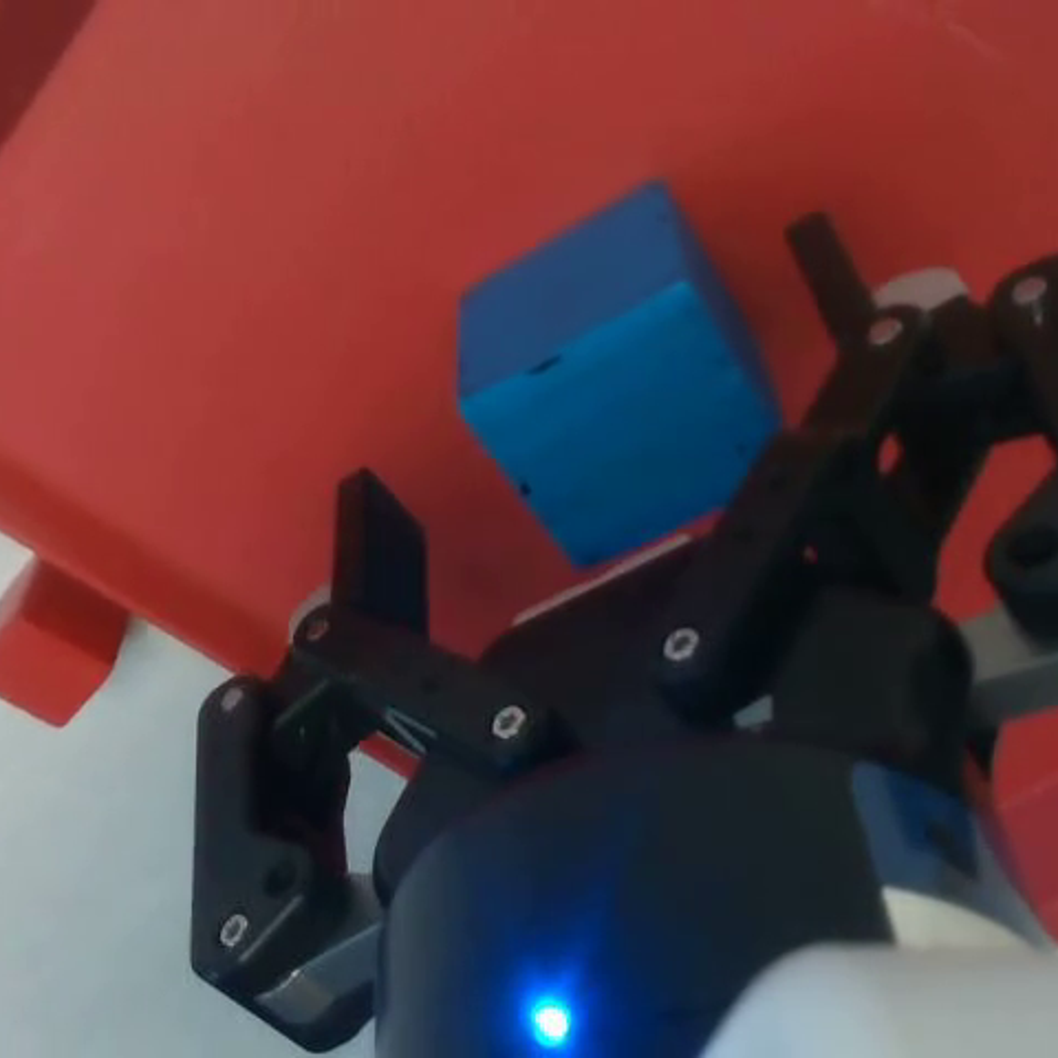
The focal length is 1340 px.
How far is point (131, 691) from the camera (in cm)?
38.0
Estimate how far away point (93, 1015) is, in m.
0.484
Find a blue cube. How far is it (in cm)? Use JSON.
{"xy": [613, 404], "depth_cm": 23.5}
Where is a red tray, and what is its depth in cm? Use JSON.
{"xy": [197, 243], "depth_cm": 28.9}
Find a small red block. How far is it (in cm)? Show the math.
Position in the image: (42, 646)
Endpoints: (14, 704), (85, 588)
Apparent size = √((85 - 14)² + (704 - 588)²) = 136 px
Actual size ≈ 3.4 cm
Distance = focal length · actual size / apparent size = 1340 · 3.4 / 136 = 33.5 cm
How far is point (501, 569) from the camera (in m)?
0.341
